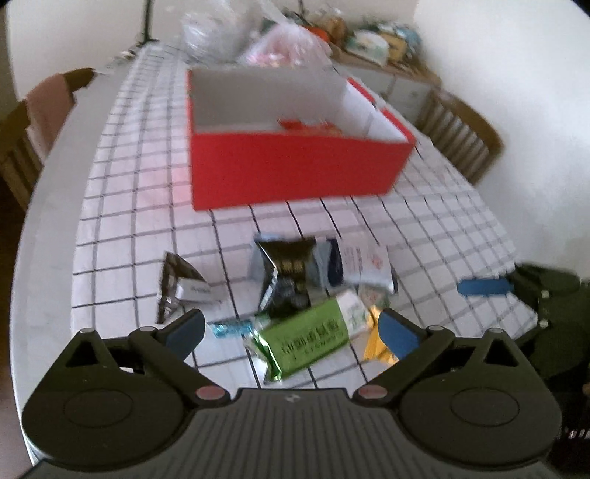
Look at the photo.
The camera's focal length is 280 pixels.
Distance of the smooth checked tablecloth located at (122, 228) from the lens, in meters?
Approx. 0.272 meters

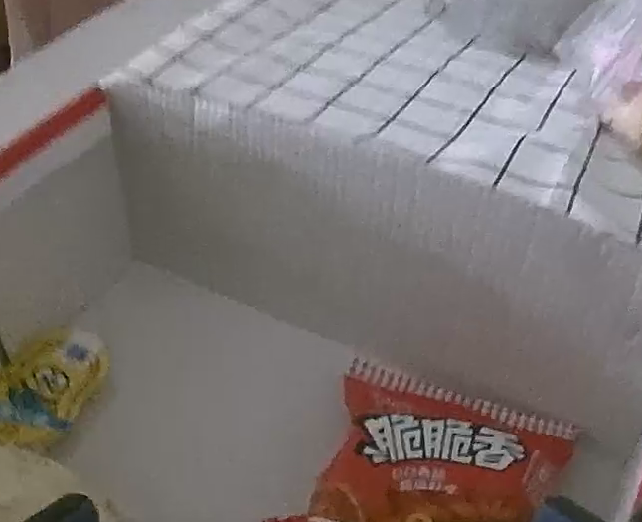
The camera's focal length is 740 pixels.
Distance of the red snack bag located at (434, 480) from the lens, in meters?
Approx. 0.261 meters

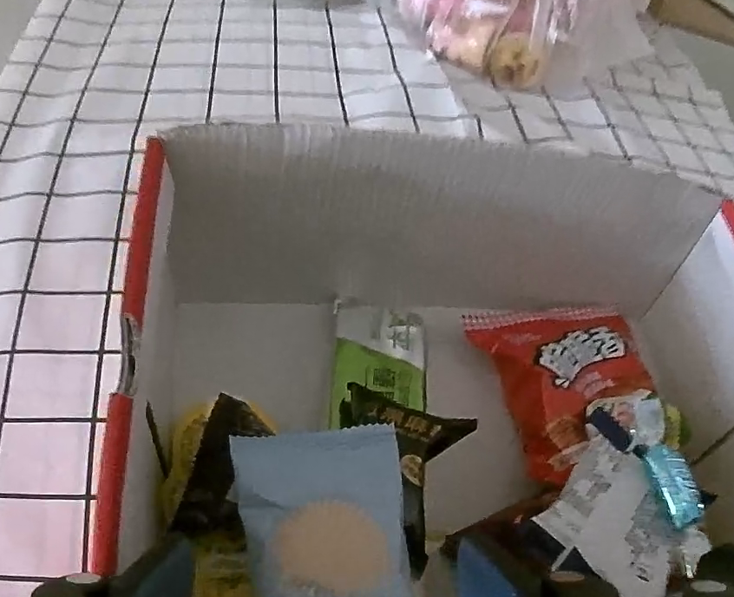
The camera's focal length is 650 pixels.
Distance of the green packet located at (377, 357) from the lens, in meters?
Approx. 0.299 meters

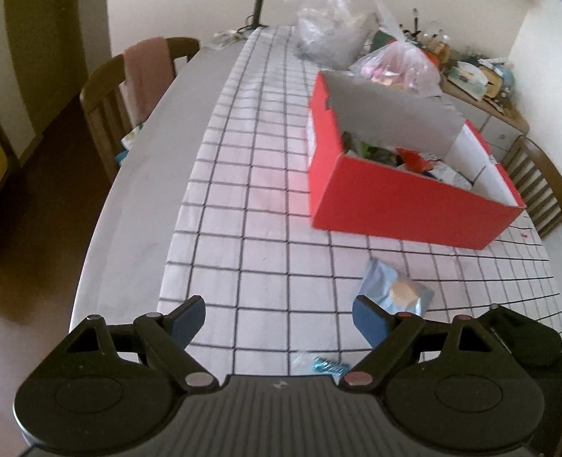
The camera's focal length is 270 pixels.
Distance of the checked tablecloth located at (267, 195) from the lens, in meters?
Approx. 0.322 meters

